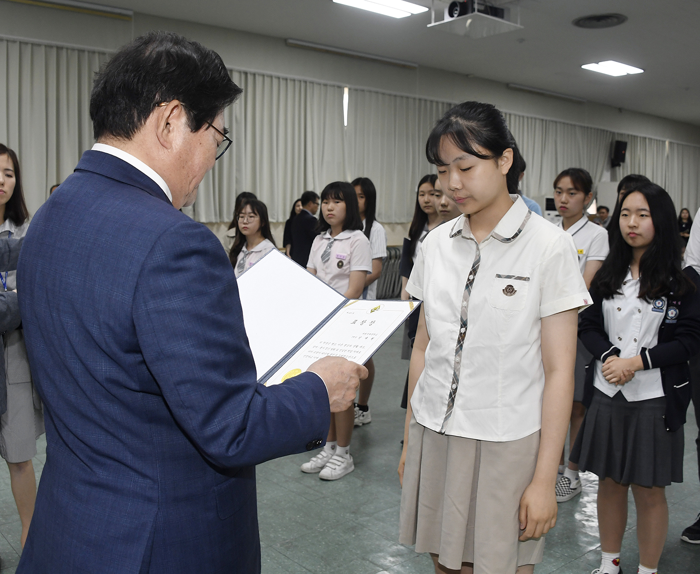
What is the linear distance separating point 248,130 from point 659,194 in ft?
20.7

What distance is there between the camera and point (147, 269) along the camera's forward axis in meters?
0.86

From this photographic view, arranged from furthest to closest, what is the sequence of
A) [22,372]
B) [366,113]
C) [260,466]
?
[366,113] → [260,466] → [22,372]

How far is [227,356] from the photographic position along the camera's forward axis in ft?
2.94

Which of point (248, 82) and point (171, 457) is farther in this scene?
point (248, 82)

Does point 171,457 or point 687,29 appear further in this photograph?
point 687,29

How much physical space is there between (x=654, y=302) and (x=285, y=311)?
1.37 m

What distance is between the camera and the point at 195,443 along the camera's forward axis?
0.91 meters

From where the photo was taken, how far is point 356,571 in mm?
2303

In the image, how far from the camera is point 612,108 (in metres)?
12.3

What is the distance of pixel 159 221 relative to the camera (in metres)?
0.88

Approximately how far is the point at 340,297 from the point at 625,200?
1345 millimetres

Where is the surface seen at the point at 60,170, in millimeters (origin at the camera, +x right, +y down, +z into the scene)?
(-3113, -1249, 6621)

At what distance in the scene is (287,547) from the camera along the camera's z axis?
2.49m

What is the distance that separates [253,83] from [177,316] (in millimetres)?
7454

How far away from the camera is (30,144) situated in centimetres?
638

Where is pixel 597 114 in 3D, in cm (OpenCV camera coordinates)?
(482, -336, 1200)

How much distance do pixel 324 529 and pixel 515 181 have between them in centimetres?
178

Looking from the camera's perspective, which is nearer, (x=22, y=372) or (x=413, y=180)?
(x=22, y=372)

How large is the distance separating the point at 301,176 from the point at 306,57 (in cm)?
157

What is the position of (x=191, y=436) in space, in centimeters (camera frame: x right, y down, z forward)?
(-23, 22, 90)

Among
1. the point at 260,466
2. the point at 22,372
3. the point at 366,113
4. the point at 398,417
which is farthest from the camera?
the point at 366,113

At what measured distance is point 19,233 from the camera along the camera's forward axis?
2393mm
